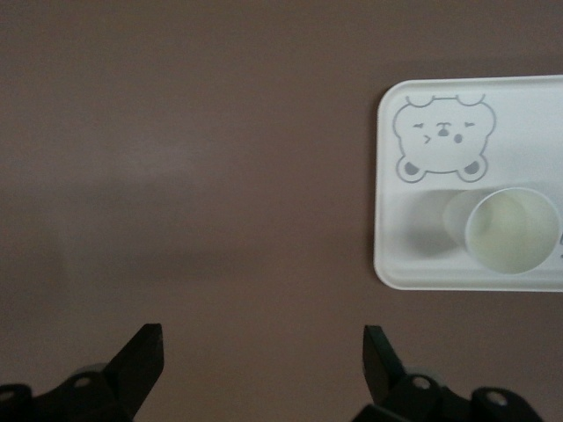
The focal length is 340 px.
tool tip to the tray located at (529,114) along axis: 19.5 cm
the tray located at (529,114) vert. offset from the gripper's centerline, wrist cam: up by 14.8 cm
the tray located at (529,114) horizontal offset from tool tip: right by 26.0 cm
